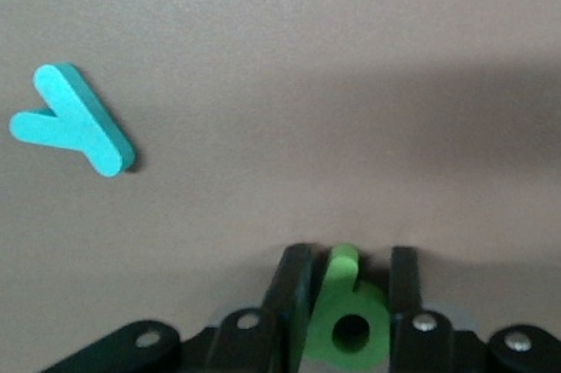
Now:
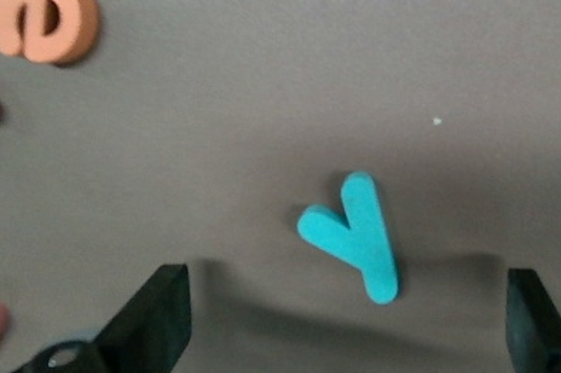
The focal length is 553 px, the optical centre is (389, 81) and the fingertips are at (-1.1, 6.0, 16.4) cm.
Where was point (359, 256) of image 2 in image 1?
[75, 139]
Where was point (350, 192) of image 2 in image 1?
[43, 82]
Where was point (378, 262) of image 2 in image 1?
[94, 139]
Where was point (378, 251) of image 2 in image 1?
[89, 128]
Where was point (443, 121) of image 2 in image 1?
out of view
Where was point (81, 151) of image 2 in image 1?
out of view
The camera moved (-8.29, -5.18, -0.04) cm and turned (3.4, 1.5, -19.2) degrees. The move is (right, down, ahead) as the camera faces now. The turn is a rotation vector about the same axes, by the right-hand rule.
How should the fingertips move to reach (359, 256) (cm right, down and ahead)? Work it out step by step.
In image 1: (75, 139)
Lens distortion: small
With the camera's turn undone = (75, 139) rotated by (-3.4, -1.5, 19.2) degrees = (48, 62)
Parallax in x = 48 - 359 = -311 px
Pixels from centre = 48 - 389 = -341 px
Depth = (focal length · move right - pixels from centre · move ahead) / parallax = (553 · (-8.29) - (-341) · (-0.04)) / (-311) = (-4584.37 - 13.64) / (-311) = -4598.01 / (-311) = 14.8 cm
Right of the camera = (x - centre x) · depth / focal length = (359 - 389) · 14.8 / 553 = -0.8 cm
Down from the camera = (y - centre y) · depth / focal length = (256 - 81) · 14.8 / 553 = 4.7 cm
Offset = (right, down, depth) - fingertips = (-0.8, 4.7, 14.8) - (-1.1, 6.0, 16.4) = (0.3, -1.3, -1.6) cm
Between the fingers? maybe
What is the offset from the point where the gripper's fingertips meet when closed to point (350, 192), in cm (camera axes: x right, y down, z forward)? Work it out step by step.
In image 1: (43, 82)
Lens distortion: small
With the camera's turn undone = (43, 82) rotated by (-3.4, -1.5, 19.2) degrees = (38, -3)
Parallax in x = 38 - 350 = -312 px
Pixels from centre = 38 - 389 = -351 px
Depth = (focal length · move right - pixels from centre · move ahead) / parallax = (553 · (-8.29) - (-351) · (-0.04)) / (-312) = (-4584.37 - 14.04) / (-312) = -4598.41 / (-312) = 14.7 cm
Right of the camera = (x - centre x) · depth / focal length = (350 - 389) · 14.7 / 553 = -1.0 cm
Down from the camera = (y - centre y) · depth / focal length = (192 - 81) · 14.7 / 553 = 3.0 cm
Offset = (right, down, depth) - fingertips = (-1.0, 3.0, 14.7) - (-1.1, 6.0, 16.4) = (0.1, -3.0, -1.7) cm
Between the fingers? no
